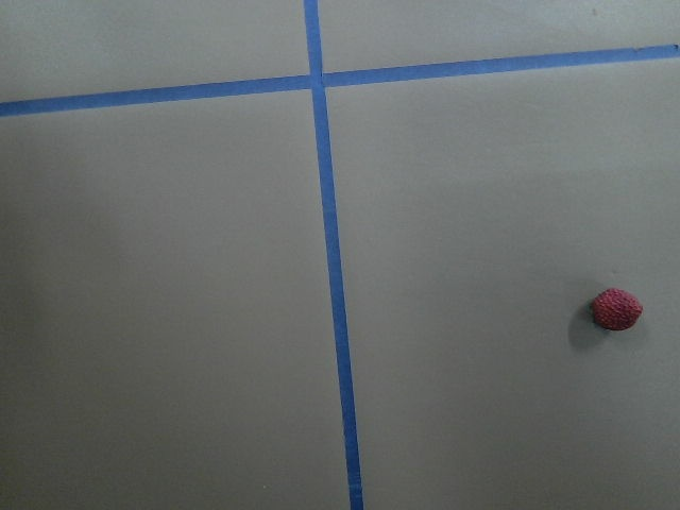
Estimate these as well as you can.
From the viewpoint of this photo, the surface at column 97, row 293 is 36 cm away.
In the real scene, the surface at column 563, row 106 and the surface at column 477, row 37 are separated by 8 cm, point to point.
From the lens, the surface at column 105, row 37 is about 35 cm away.
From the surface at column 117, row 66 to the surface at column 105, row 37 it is 2 cm.
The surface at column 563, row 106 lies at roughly 36 cm from the camera.
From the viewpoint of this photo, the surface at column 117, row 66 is 35 cm away.
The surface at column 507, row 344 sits 37 cm from the camera.
